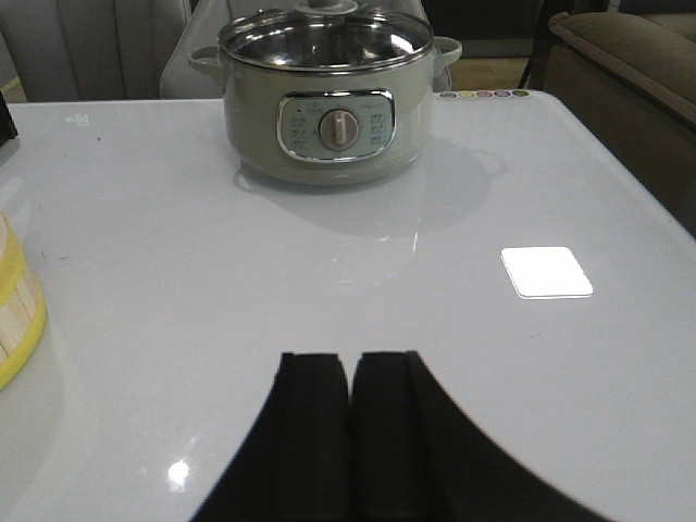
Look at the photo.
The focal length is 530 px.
The camera is separated from the point at x=182, y=452 by 346 mm.
In this photo, of the point at x=375, y=427 and the point at x=284, y=211, the more distant one is the point at x=284, y=211.
The scene depth at the point at x=418, y=216 is 563 mm.
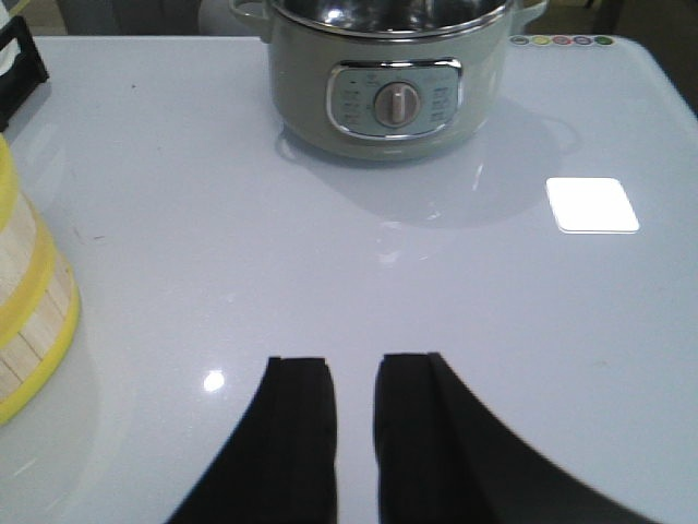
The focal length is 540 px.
The camera is separated from the point at x=450, y=161 by 560 mm.
In this photo, of the point at x=103, y=481 and the point at x=228, y=286, the more distant one is the point at x=228, y=286.
The scene depth at the point at x=101, y=361 is 395 mm.
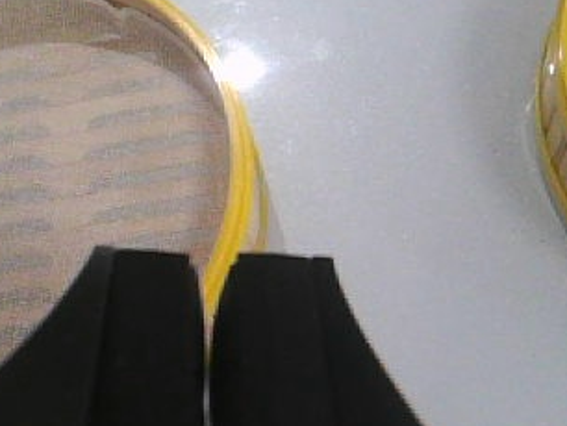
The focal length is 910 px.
The camera is separated from the point at x=262, y=299 by 106 mm.
In this photo, of the point at x=176, y=95 and the point at x=139, y=380, the more distant one is the point at x=176, y=95.
The scene depth at the point at x=234, y=23 is 465 mm.
